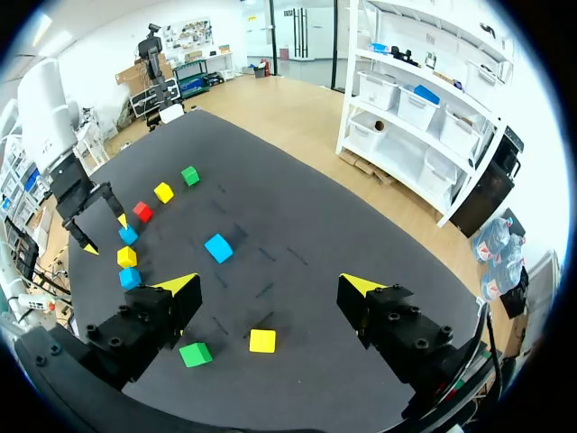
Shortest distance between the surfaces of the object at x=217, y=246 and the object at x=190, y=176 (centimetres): 17 centimetres
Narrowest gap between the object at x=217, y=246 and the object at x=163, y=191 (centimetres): 17 centimetres
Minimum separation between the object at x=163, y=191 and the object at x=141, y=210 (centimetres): 3 centimetres
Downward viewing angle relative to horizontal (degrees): 55°
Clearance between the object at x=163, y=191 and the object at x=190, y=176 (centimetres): 4 centimetres
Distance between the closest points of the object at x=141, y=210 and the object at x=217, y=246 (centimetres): 18 centimetres
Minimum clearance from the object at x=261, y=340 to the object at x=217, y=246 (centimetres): 12 centimetres
